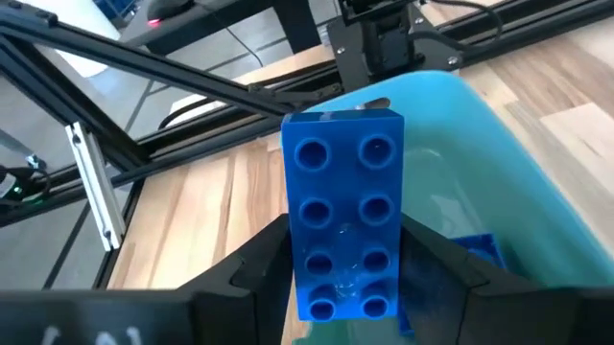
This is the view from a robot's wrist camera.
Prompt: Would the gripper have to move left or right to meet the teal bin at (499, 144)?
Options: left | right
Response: right

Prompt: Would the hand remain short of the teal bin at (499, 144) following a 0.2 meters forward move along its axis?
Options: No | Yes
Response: No

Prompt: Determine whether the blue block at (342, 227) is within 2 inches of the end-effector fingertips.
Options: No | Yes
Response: Yes

